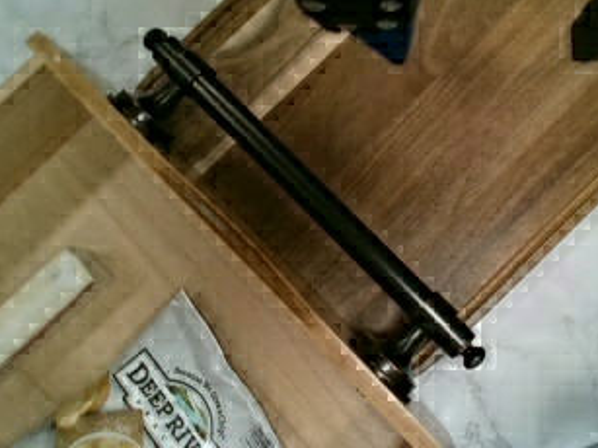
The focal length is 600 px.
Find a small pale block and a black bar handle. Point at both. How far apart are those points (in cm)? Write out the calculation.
Small pale block: pixel (18, 322), depth ≈ 38.8 cm
Black bar handle: pixel (312, 201), depth ≈ 37.9 cm
Gap in the image plane ≈ 20.5 cm
Depth gap = 38.8 − 37.9 = 0.9 cm
Distance = √(gap in the image plane² + depth gap²) = √(20.5² + 0.9²) = 20.5 cm
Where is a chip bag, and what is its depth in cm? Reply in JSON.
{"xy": [180, 394], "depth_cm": 39.5}
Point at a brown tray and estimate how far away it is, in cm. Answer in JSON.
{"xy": [495, 156], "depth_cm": 45.0}
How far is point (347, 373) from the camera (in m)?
0.34
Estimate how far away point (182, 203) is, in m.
0.35
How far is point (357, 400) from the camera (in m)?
0.42
